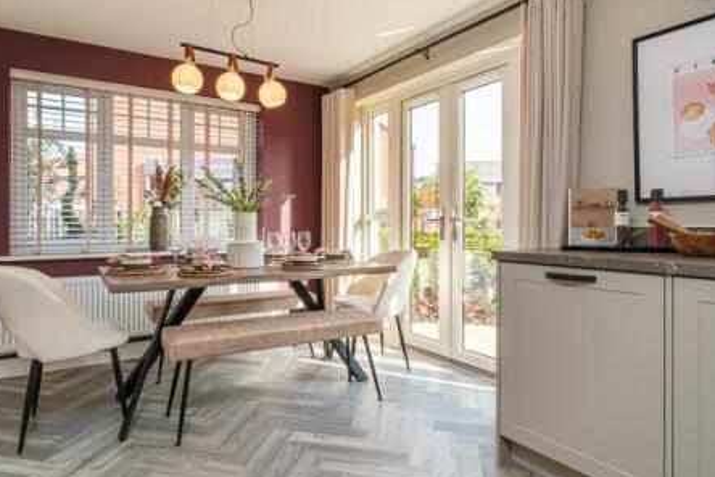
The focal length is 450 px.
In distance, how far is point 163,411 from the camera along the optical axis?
8.25 feet

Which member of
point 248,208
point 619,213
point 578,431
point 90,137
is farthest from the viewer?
point 90,137

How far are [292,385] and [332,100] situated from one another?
2.69 m

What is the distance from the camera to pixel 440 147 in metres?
3.57

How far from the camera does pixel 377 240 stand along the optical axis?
14.0 feet

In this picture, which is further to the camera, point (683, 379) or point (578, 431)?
point (578, 431)

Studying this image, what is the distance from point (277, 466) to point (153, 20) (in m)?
2.91

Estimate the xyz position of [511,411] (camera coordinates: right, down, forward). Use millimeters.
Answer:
(660, 744, 2011)

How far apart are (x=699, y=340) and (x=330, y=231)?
325cm

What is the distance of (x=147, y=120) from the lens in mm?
3679

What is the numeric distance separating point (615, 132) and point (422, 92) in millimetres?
1746

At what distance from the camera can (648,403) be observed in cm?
156

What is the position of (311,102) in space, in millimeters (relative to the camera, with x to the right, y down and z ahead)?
(-483, -1417, 4548)

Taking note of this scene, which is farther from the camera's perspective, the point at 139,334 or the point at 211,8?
the point at 139,334

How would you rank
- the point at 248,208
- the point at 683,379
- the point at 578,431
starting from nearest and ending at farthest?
the point at 683,379, the point at 578,431, the point at 248,208

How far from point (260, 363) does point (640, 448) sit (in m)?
2.50

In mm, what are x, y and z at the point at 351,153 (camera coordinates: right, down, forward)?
(-62, -815, 4230)

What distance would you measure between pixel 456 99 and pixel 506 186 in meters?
0.84

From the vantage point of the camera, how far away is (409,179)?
12.8ft

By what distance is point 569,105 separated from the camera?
2390mm

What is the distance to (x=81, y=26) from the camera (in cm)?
307

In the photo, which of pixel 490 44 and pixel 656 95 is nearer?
pixel 656 95

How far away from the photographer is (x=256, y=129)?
13.9ft
